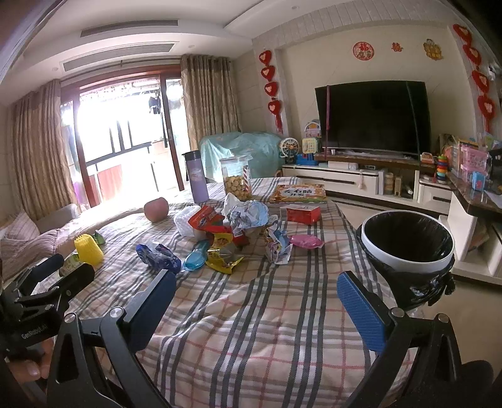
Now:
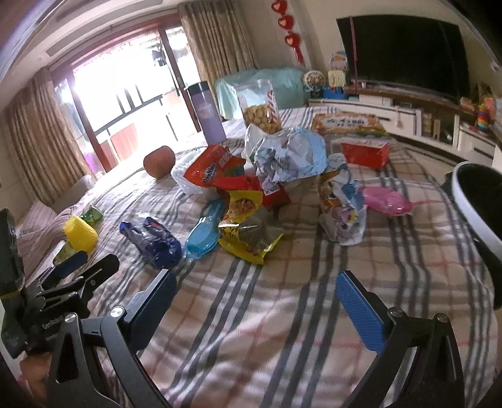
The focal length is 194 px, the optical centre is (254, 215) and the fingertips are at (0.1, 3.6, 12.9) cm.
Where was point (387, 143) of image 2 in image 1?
[319, 207]
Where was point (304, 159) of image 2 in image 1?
[255, 217]
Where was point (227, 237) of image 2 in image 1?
[211, 258]
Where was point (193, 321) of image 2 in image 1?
[188, 301]
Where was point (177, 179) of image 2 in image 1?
[177, 224]
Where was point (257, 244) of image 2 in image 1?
[228, 263]
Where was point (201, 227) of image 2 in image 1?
[194, 254]
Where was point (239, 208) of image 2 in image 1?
[219, 243]
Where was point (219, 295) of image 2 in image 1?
[205, 288]
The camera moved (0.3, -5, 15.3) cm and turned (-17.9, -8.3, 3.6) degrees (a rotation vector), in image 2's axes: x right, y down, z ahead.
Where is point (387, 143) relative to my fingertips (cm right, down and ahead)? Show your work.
Match in image 1: (319, 207)
Lens distortion: too large to triangulate
Estimated depth ≈ 22.2 cm
Right of the camera ≈ 19.6 cm
Down from the camera ≈ -10.7 cm
From the fingertips = (right, down, depth) - fingertips = (19.6, -10.7, 22.2) - (0.1, 3.6, 12.9) = (19.5, -14.3, 9.3) cm
Is that point where the fingertips would close? no
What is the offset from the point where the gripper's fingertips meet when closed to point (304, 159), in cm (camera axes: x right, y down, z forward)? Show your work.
Match in image 1: (255, 217)
Lens distortion: too large to triangulate
Estimated depth ≈ 15.4 cm
Right of the camera ≈ 4.2 cm
Down from the camera ≈ -4.7 cm
From the fingertips = (right, down, depth) - fingertips = (4.2, -4.7, 15.4) - (0.1, 3.6, 12.9) = (4.1, -8.3, 2.5) cm
Is that point where the fingertips would close? no
